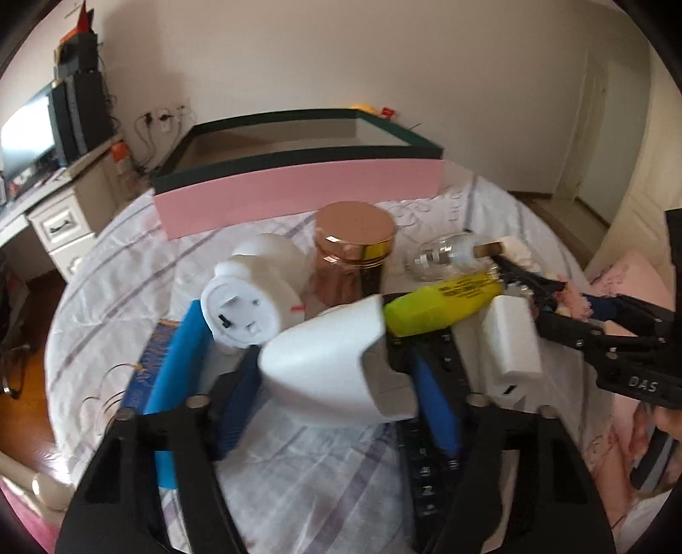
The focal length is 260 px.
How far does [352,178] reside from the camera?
0.738 ft

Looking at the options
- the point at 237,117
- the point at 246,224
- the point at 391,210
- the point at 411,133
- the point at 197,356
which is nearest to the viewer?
the point at 197,356

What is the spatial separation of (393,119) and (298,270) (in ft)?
4.888

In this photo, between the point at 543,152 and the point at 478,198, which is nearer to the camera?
the point at 478,198

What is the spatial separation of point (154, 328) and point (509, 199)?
40.2 centimetres

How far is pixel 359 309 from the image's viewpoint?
0.085m

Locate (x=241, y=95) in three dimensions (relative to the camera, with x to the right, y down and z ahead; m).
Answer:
(-0.435, -0.862, 0.947)

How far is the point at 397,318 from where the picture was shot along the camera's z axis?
12.1 cm

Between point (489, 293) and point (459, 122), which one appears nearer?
point (489, 293)

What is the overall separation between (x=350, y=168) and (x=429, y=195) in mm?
102

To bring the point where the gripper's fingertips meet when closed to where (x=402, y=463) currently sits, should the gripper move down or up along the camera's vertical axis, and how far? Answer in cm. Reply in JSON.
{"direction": "down", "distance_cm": 4.3}

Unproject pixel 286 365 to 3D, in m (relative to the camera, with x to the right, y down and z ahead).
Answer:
(-0.017, 0.031, 0.090)

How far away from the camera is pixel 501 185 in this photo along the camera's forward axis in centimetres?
187.6

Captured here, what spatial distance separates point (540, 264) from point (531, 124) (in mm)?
2388

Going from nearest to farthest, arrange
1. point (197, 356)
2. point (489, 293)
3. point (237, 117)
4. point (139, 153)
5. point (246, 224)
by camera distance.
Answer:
point (197, 356), point (489, 293), point (246, 224), point (237, 117), point (139, 153)

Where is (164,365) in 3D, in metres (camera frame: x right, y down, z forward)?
(-0.081, 0.041, 0.102)

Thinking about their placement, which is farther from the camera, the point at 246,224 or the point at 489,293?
the point at 246,224

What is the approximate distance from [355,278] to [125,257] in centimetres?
20.2

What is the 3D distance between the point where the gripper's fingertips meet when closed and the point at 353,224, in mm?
65

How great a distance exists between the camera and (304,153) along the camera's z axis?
19.7 centimetres

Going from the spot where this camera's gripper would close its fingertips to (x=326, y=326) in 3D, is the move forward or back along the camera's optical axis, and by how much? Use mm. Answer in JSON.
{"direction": "back", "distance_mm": 42}

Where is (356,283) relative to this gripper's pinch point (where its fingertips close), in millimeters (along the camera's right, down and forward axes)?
(12, -33, 13)

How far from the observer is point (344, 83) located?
105.4cm

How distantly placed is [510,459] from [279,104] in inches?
54.47

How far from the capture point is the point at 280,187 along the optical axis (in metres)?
0.209

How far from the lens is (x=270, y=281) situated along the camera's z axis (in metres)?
0.108

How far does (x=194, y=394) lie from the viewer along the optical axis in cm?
10.9
